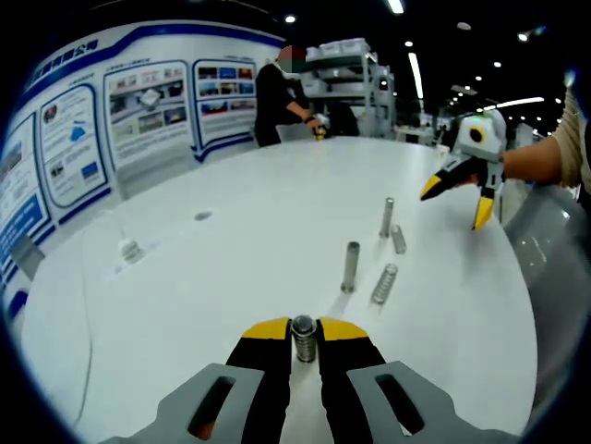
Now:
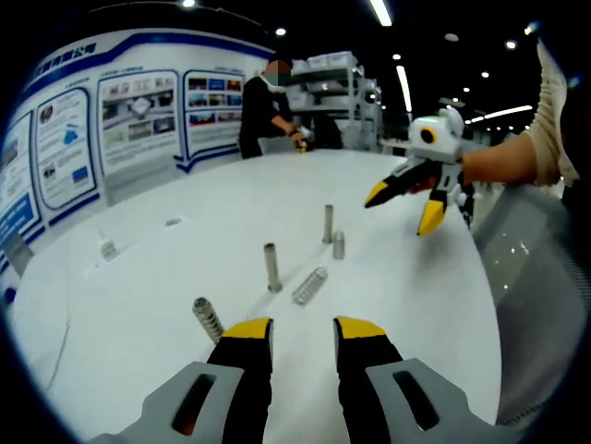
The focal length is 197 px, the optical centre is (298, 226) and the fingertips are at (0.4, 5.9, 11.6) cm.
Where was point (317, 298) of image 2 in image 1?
[393, 296]
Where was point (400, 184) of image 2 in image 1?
[450, 179]
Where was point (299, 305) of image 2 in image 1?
[378, 304]
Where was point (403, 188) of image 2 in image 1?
[452, 182]
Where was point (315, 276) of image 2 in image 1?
[387, 273]
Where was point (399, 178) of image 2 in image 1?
[449, 173]
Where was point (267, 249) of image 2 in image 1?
[350, 249]
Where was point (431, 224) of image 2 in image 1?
[483, 219]
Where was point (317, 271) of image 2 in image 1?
[388, 268]
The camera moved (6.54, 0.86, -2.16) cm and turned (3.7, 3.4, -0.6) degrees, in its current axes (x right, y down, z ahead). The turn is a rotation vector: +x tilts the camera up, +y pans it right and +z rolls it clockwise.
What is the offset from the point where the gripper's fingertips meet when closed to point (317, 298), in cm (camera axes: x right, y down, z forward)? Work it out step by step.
Same point in image 1: (393, 296)
Lens distortion: too large to triangulate
Depth ≈ 20.2 cm
Right of the camera ≈ 2.0 cm
Down from the camera ≈ 7.8 cm
From the fingertips = (right, down, depth) - fingertips = (2.0, 7.8, 20.2) - (0.4, 5.9, 11.6) = (1.6, 1.9, 8.6) cm
Between the fingers? no
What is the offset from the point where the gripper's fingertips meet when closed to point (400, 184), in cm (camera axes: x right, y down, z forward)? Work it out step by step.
Same point in image 1: (450, 179)
Lens distortion: too large to triangulate
Depth ≈ 26.4 cm
Right of the camera ≈ 15.3 cm
Down from the camera ≈ -6.3 cm
From the fingertips = (right, down, depth) - fingertips = (15.3, -6.3, 26.4) - (0.4, 5.9, 11.6) = (14.9, -12.2, 14.8) cm
Between the fingers? no
